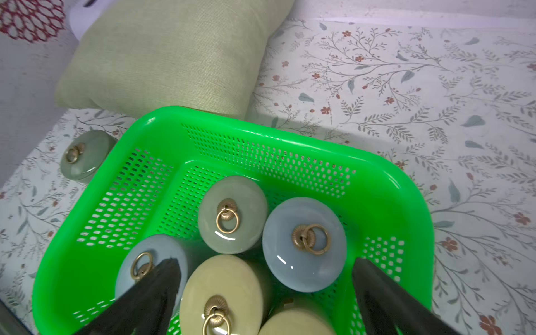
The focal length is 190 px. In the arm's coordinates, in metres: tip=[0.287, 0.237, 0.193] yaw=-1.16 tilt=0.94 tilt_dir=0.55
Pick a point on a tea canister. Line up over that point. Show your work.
Tea canister: pixel (304, 237)
Going straight down, the gripper lands at: (284, 267)
Gap right in the picture ≈ 0.019 m
Gap up in the picture ≈ 0.022 m
Picture right, in the arm's axes = (cos(yaw), sin(yaw)) = (cos(-1.16), sin(-1.16)) = (0.399, -0.917)
Picture up, in the arm's axes = (-sin(yaw), cos(yaw)) = (0.917, 0.399)
Move = gap right × picture right + gap up × picture up = 0.019 × (0.399, -0.917) + 0.022 × (0.917, 0.399) = (0.028, -0.009) m
Goal = tip + move = (0.287, 0.237) + (0.028, -0.009) = (0.315, 0.228) m
Length of the move = √(0.028² + (-0.009)²) = 0.029 m
Lined up before the move (within 0.02 m)? 0.029 ≥ 0.02, so no
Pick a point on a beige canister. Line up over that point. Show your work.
Beige canister: pixel (226, 299)
Going straight down, the gripper lands at: (284, 267)
Gap right in the picture ≈ -0.054 m
Gap up in the picture ≈ -0.024 m
Picture right, in the arm's axes = (cos(yaw), sin(yaw)) = (cos(-1.16), sin(-1.16)) = (0.399, -0.917)
Picture up, in the arm's axes = (-sin(yaw), cos(yaw)) = (0.917, 0.399)
Move = gap right × picture right + gap up × picture up = -0.054 × (0.399, -0.917) + (-0.024) × (0.917, 0.399) = (-0.044, 0.040) m
Goal = tip + move = (0.287, 0.237) + (-0.044, 0.040) = (0.243, 0.277) m
Length of the move = √((-0.044)² + 0.040²) = 0.059 m
Lined up before the move (within 0.02 m)? 0.059 ≥ 0.02, so no
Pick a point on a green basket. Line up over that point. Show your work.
Green basket: pixel (183, 148)
Going straight down, the gripper lands at: (284, 267)
Gap right in the picture ≈ -0.174 m
Gap up in the picture ≈ 0.167 m
Picture right, in the arm's axes = (cos(yaw), sin(yaw)) = (cos(-1.16), sin(-1.16)) = (0.399, -0.917)
Picture up, in the arm's axes = (-sin(yaw), cos(yaw)) = (0.917, 0.399)
Move = gap right × picture right + gap up × picture up = -0.174 × (0.399, -0.917) + 0.167 × (0.917, 0.399) = (0.084, 0.226) m
Goal = tip + move = (0.287, 0.237) + (0.084, 0.226) = (0.371, 0.463) m
Length of the move = √(0.084² + 0.226²) = 0.241 m
Lined up before the move (within 0.02 m)? 0.241 ≥ 0.02, so no
